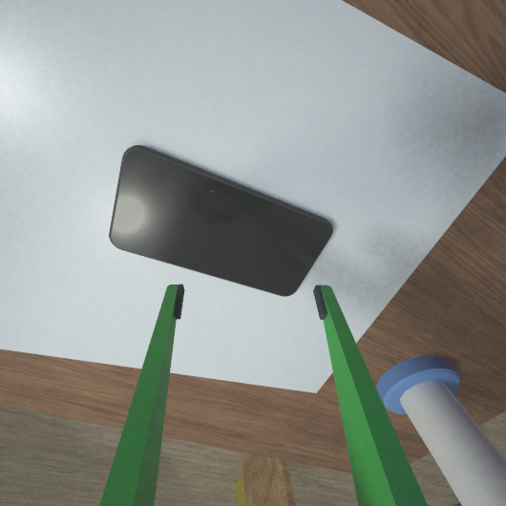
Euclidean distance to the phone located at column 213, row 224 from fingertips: 0.075 m
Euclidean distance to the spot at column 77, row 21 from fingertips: 0.161 m
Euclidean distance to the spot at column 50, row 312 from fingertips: 0.198 m
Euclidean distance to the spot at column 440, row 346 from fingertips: 0.291 m
